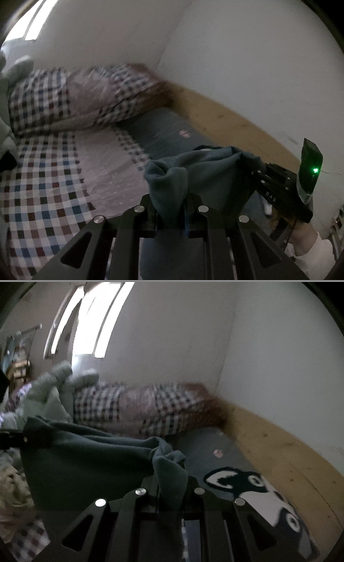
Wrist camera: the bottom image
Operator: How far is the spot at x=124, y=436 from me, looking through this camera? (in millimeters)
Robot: around 806 millimeters
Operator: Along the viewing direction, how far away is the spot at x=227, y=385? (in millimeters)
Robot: around 1031 millimeters
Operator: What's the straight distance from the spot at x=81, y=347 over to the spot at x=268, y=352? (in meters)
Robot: around 1.724 meters
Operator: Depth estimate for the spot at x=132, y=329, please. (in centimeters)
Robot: around 94.6 centimeters
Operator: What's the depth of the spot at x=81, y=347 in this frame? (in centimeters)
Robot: around 101.0 centimeters
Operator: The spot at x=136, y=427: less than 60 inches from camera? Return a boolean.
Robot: true
